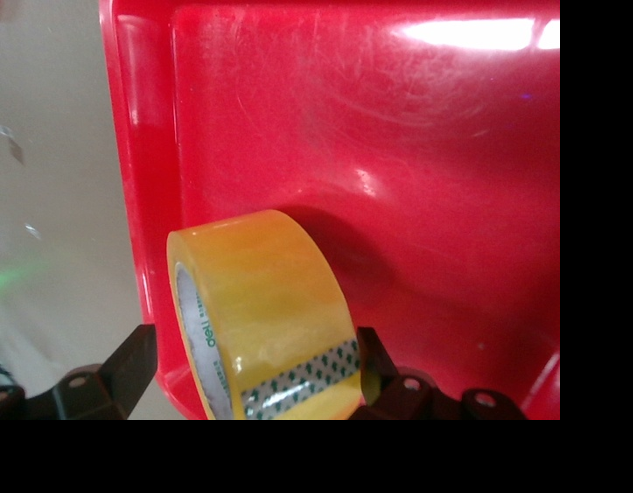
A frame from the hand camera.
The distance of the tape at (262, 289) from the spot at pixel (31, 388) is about 997 millimeters.
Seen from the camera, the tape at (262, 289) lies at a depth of 123 millimeters.
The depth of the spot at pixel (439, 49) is 123 millimeters.
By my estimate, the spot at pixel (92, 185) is 307 millimeters from the camera.
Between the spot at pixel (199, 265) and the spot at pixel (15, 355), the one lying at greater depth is the spot at pixel (15, 355).
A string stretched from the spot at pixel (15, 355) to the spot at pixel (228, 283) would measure 952 millimeters.
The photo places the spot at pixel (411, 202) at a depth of 148 millimeters.
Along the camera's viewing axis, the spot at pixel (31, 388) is 812 millimeters out.
